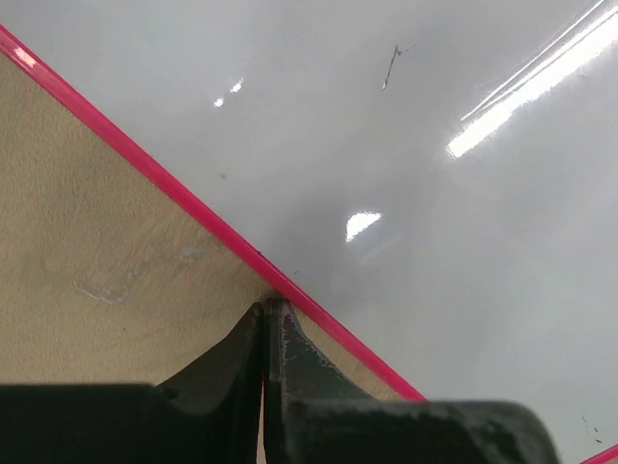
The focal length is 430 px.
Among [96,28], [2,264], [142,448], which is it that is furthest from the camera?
[2,264]

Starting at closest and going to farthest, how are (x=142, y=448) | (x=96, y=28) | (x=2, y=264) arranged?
(x=142, y=448) < (x=96, y=28) < (x=2, y=264)

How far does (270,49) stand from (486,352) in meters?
0.13

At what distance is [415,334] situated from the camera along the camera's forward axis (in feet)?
0.50

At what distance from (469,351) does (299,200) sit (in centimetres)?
8.4

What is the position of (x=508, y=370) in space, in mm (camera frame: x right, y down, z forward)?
(74, 51, 161)

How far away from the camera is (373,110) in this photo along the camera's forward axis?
0.395 feet

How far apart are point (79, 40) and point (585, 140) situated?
142 mm

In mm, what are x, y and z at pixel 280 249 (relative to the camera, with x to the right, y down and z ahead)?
(-9, 6, 137)

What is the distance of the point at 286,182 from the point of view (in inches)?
5.04

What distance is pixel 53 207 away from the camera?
0.422ft

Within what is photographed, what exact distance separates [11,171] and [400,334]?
0.14 meters

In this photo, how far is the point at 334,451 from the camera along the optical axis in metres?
0.03

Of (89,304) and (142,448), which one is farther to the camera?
(89,304)

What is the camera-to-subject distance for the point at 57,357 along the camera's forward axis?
0.15 meters

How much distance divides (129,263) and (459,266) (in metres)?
0.11

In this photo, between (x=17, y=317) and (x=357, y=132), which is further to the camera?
(x=17, y=317)

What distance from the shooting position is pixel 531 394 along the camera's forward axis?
6.51 inches

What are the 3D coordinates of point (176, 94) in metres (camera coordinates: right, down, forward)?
(-0.036, -0.037, 0.116)

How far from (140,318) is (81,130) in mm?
65

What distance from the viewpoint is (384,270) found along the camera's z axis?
143 mm

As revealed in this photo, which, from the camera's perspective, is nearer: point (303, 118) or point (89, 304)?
point (303, 118)

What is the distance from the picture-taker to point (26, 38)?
10.9 cm
